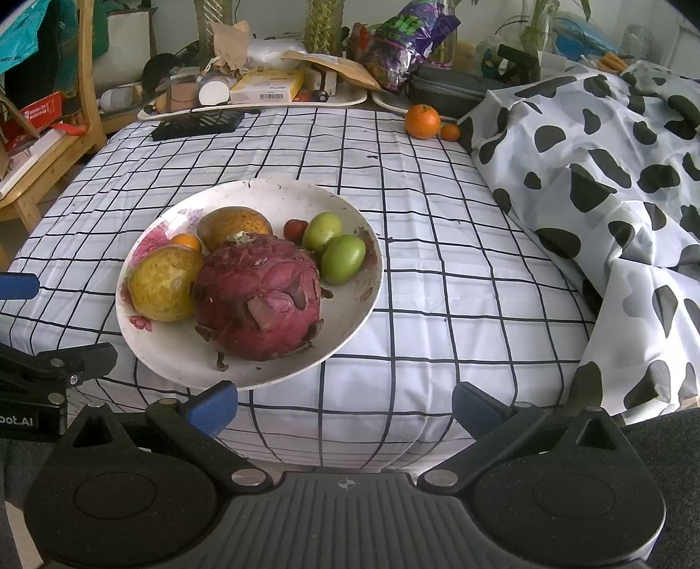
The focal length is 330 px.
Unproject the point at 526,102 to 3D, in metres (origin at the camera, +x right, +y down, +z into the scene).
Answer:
(0.246, -0.277, 0.337)

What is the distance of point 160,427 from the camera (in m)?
0.068

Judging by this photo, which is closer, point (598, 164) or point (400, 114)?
point (598, 164)

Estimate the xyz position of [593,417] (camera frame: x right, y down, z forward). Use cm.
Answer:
(6.9, 3.2, 6.9)

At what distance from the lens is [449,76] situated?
1.375 ft

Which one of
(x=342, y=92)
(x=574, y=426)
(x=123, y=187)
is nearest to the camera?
(x=574, y=426)

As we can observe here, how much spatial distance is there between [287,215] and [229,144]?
0.656 ft

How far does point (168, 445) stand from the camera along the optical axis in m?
0.066

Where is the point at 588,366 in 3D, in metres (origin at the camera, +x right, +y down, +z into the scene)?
(0.191, 0.049, 0.204)

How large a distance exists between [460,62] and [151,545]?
2.973ft

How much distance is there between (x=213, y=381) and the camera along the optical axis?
0.184 meters

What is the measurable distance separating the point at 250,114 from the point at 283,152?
16.2 centimetres

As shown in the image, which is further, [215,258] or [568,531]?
[215,258]

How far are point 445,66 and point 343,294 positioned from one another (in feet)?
1.899

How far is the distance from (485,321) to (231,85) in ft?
1.806

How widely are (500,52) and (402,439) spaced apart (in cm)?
67.5

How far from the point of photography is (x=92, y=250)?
26.7 centimetres

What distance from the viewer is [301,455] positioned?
23.7 cm

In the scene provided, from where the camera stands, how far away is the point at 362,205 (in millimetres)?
320

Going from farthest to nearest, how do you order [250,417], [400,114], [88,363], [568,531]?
[400,114]
[250,417]
[88,363]
[568,531]

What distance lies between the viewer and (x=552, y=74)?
39.4 cm

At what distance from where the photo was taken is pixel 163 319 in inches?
7.76
